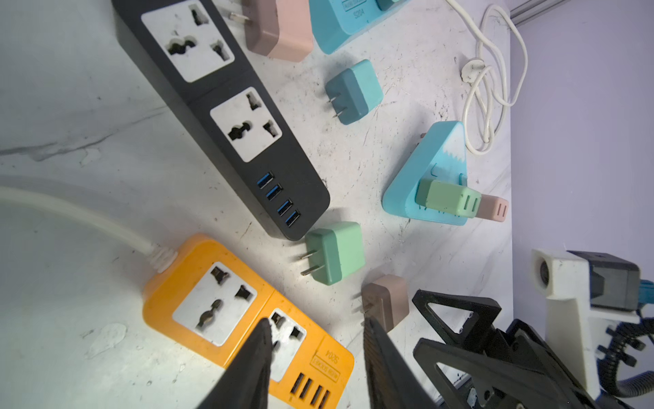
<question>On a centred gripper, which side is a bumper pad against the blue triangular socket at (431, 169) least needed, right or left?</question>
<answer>Left</answer>
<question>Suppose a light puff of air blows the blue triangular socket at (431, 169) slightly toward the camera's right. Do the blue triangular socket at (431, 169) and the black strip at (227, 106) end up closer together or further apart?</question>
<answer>Further apart</answer>
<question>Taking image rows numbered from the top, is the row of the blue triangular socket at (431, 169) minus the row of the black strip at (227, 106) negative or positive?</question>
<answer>Positive</answer>
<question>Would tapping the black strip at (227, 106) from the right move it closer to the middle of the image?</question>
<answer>No</answer>
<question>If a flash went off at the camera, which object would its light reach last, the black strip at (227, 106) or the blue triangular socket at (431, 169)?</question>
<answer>The blue triangular socket</answer>
